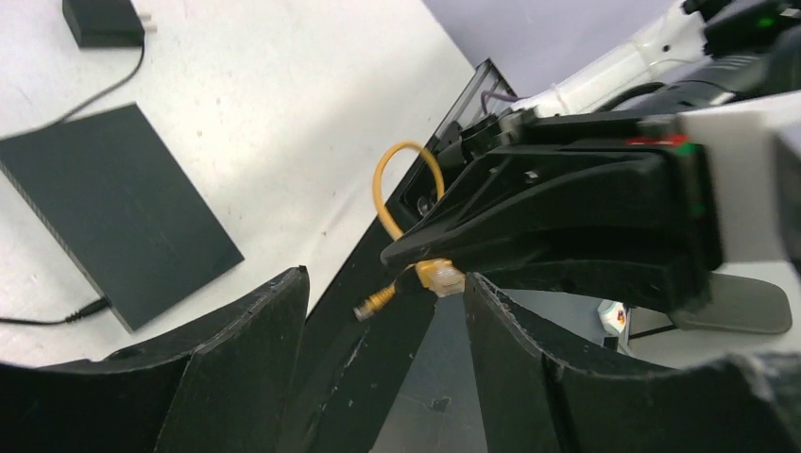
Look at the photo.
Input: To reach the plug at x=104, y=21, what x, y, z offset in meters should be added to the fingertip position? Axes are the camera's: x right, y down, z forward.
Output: (-0.240, -0.193, 0.188)
